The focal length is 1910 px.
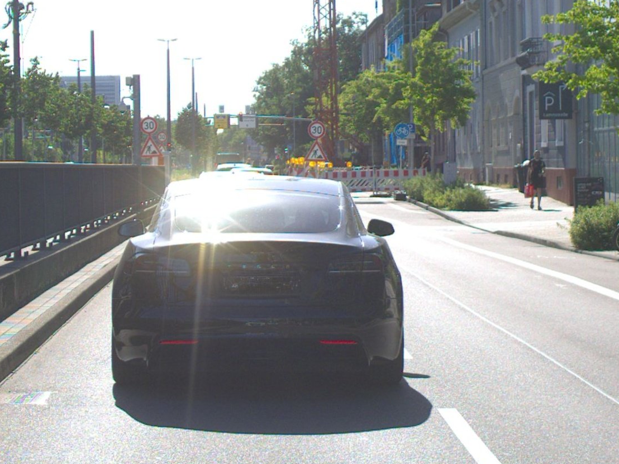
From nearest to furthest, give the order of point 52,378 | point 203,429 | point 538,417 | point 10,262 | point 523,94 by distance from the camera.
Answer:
point 203,429 → point 538,417 → point 52,378 → point 10,262 → point 523,94

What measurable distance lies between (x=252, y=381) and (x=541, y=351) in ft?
14.9

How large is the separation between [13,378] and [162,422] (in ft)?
6.23

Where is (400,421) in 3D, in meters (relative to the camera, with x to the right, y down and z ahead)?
(0.55, 1.14, 11.61)

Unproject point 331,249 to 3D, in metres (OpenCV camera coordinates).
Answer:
(0.14, 0.11, 12.00)

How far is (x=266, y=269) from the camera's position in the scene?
11.8 metres

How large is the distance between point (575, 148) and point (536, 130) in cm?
1072

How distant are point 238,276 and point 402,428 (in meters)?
1.38

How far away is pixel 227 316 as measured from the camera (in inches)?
463

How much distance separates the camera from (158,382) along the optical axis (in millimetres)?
12331

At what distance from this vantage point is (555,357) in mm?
15383

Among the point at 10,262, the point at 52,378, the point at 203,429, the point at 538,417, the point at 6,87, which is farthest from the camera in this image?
the point at 6,87

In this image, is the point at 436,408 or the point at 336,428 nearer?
the point at 336,428

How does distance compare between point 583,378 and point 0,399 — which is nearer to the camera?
point 0,399

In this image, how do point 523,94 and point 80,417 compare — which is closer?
point 80,417

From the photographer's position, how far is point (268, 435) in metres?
11.0

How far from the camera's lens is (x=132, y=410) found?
39.5ft

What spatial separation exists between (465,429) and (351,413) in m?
0.89

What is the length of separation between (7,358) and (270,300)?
8.75 ft

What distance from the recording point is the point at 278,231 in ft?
39.7

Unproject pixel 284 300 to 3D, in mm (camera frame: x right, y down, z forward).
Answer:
(-158, 421, 11882)

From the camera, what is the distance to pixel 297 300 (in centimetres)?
1188

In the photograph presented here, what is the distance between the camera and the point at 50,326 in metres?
16.3
